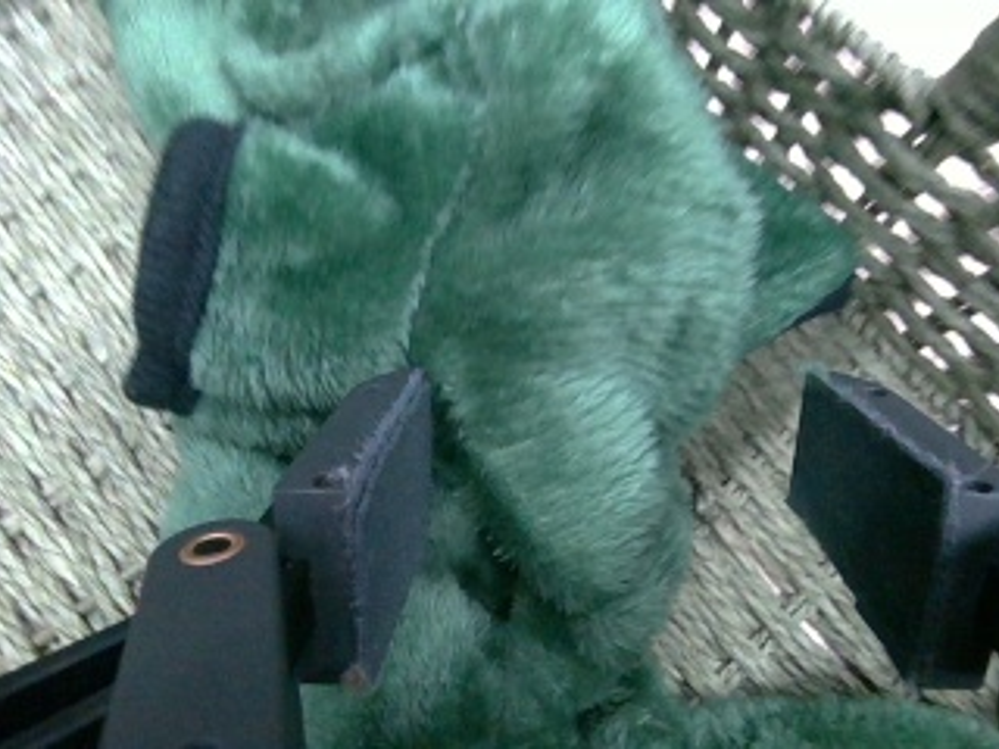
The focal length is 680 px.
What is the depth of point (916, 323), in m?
0.152
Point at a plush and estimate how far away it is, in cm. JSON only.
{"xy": [457, 201], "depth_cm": 10.9}
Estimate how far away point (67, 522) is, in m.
0.157
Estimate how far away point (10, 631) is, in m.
0.149
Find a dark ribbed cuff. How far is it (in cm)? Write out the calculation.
Position in the image: (185, 210)
Edge pixels: (154, 406), (202, 123)
Size in the image = √((202 − 154)² + (406 − 123)²) = 287 px
Actual size ≈ 4.9 cm
Distance = focal length × actual size ÷ size in the image = 680 × 4.9 ÷ 287 = 11.6 cm
